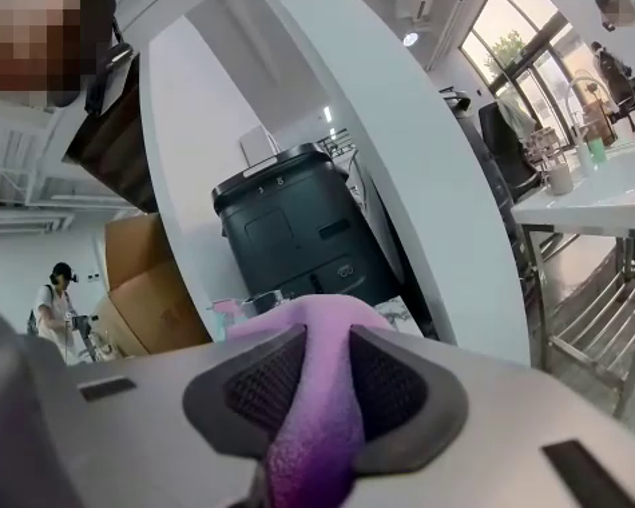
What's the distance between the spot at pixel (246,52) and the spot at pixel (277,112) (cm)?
162.2 cm.
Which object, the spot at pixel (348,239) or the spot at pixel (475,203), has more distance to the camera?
The spot at pixel (348,239).
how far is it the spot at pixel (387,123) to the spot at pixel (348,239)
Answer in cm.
41.8 cm.
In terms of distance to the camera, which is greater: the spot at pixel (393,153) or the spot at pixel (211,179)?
The spot at pixel (211,179).
